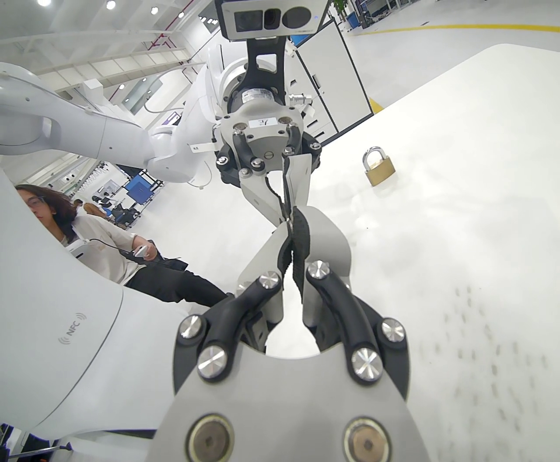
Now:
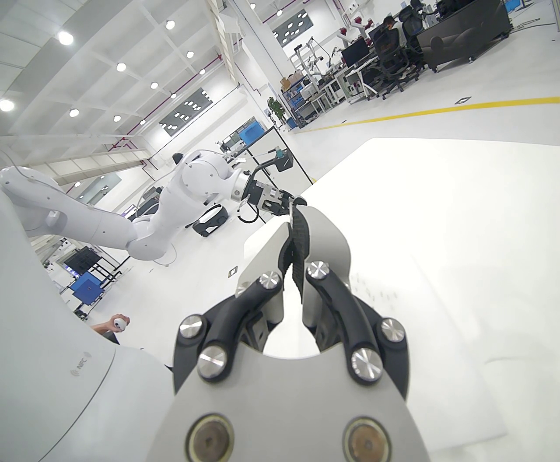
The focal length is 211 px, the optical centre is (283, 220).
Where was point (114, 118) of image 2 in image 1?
[152, 10]
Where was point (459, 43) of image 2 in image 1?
out of view
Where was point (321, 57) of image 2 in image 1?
out of view
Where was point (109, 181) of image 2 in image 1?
[151, 85]
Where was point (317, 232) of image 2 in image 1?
moved
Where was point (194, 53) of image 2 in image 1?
out of view
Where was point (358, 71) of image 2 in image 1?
out of view
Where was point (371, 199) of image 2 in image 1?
[506, 148]
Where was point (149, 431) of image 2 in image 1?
[159, 389]
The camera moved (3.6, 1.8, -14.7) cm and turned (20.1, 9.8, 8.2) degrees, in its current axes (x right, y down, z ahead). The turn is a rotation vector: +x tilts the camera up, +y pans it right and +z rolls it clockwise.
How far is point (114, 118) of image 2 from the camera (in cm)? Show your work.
Same point in image 1: (152, 10)
Lens distortion: too large to triangulate
Depth ~ 549.5 cm
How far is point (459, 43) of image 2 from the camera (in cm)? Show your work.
Same point in image 1: out of view, so can't triangulate
Depth ~ 271.5 cm
